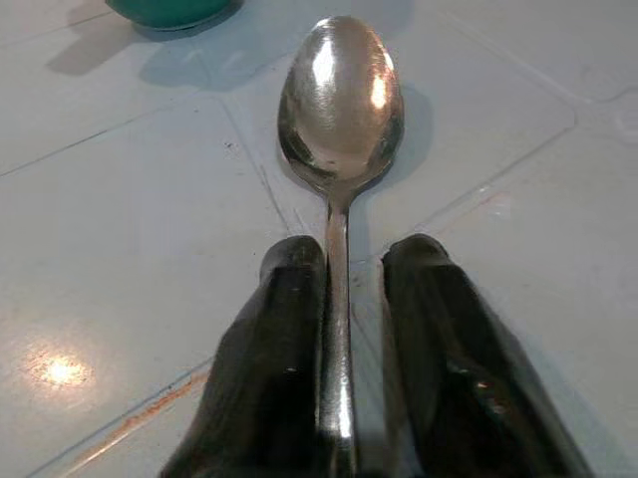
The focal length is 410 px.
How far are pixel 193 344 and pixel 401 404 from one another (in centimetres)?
5.2

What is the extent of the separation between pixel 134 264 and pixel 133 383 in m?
0.035

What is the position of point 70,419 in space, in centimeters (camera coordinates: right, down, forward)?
(-5.8, 4.4, 9.4)

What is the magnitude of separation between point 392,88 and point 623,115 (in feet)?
0.249

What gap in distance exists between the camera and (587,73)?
0.468 feet

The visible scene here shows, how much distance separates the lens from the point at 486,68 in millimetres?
149

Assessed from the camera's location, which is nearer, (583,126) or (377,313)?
(377,313)

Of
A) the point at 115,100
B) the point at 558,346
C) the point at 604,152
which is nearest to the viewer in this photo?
the point at 558,346

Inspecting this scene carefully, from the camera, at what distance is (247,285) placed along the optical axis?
0.106 metres

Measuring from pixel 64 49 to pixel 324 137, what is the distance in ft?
0.502

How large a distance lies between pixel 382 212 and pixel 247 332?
0.061 metres

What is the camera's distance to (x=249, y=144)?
0.136 meters

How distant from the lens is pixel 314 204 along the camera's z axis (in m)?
0.125

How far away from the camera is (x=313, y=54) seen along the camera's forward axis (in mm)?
135

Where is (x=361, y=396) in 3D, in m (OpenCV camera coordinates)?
(0.010, 0.036, 0.088)

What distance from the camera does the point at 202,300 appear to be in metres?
0.107

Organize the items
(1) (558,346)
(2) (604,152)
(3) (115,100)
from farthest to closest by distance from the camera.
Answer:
1. (3) (115,100)
2. (2) (604,152)
3. (1) (558,346)

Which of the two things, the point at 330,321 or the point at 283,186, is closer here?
the point at 330,321

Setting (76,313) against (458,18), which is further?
(458,18)

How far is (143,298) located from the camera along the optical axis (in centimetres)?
11.0

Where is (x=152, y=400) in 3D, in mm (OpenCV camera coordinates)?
(-39, 39, 95)

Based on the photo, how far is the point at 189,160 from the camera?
138 mm
